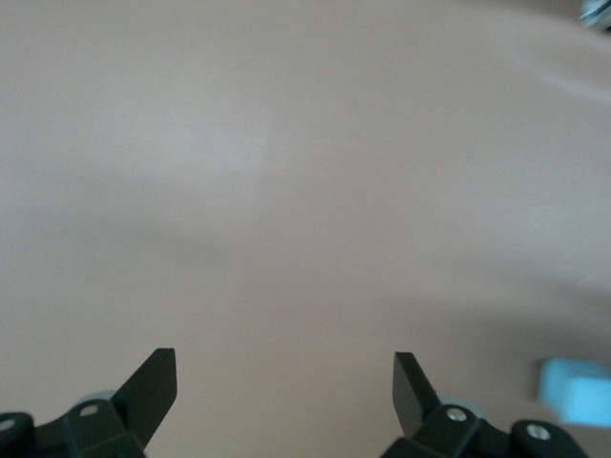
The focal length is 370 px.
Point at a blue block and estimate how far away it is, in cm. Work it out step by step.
Location: (576, 391)
Edges: (572, 424), (578, 360)
Size in pixels = √((578 − 572)² + (424 − 360)²) = 64 px
Real size ≈ 8.4 cm
Depth = focal length × real size ÷ size in pixels = 370 × 8.4 ÷ 64 = 48.6 cm
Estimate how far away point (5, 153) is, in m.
0.621
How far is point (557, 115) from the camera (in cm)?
49.8
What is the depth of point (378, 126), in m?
0.533
